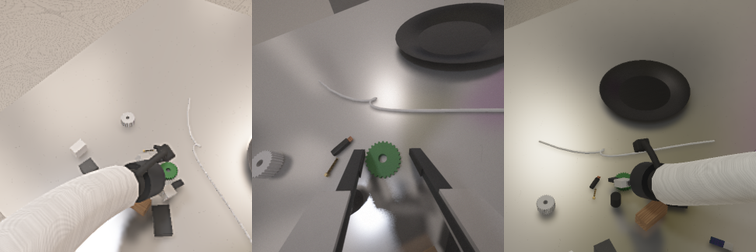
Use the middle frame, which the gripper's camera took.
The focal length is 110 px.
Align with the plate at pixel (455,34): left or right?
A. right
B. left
A
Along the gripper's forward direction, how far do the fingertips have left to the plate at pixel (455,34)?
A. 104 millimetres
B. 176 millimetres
B
